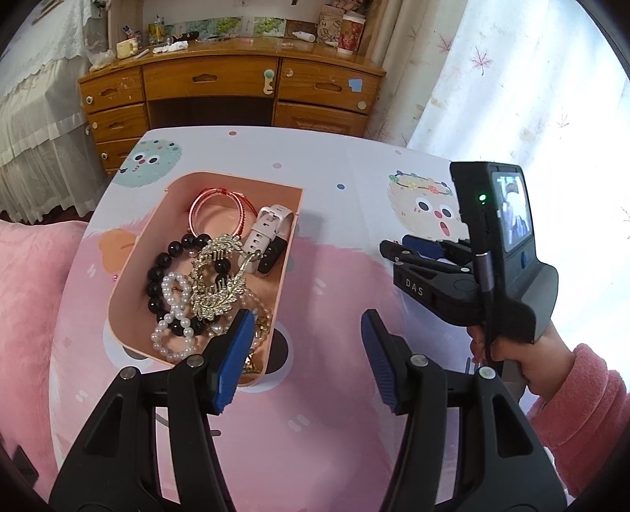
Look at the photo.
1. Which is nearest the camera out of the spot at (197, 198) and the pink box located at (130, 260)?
the pink box located at (130, 260)
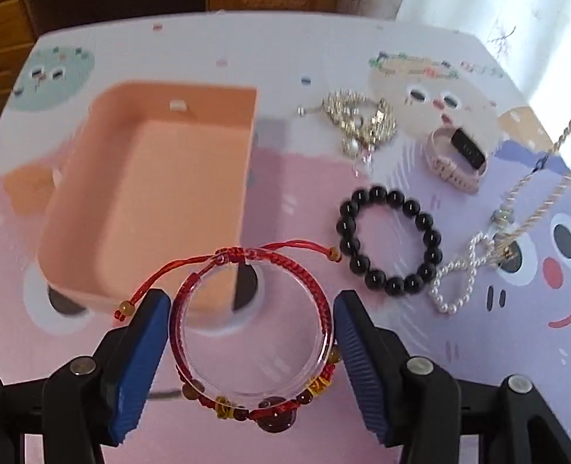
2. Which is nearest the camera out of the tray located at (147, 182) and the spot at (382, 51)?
the tray located at (147, 182)
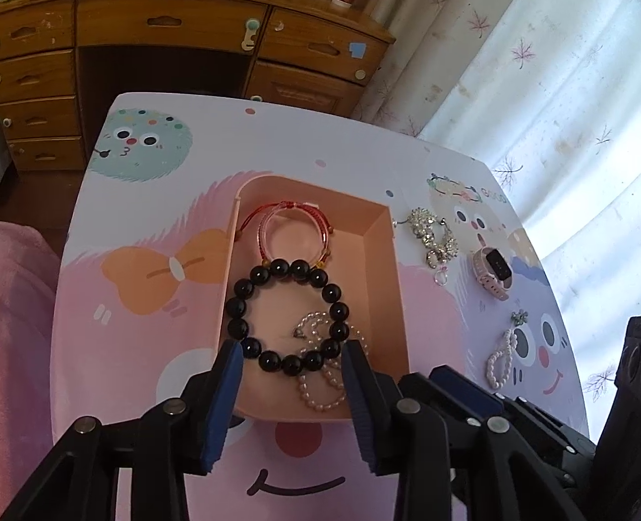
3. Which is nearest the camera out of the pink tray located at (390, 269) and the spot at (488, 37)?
the pink tray located at (390, 269)
